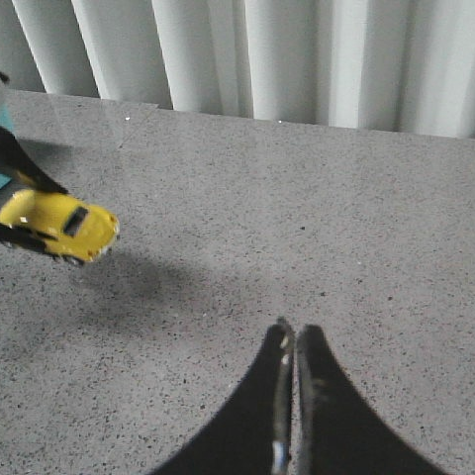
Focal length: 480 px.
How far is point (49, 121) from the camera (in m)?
0.685
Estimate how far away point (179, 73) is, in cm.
67.1
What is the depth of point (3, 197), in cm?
55.2
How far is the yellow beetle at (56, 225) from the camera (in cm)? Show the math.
Physical size ≈ 4.5 cm
Edge pixels: (45, 252), (69, 196)
Apparent size = √((69 − 45)² + (252 − 196)²) = 61 px
Distance = focal length × physical size / apparent size = 480 × 4.5 / 61 = 35.4 cm
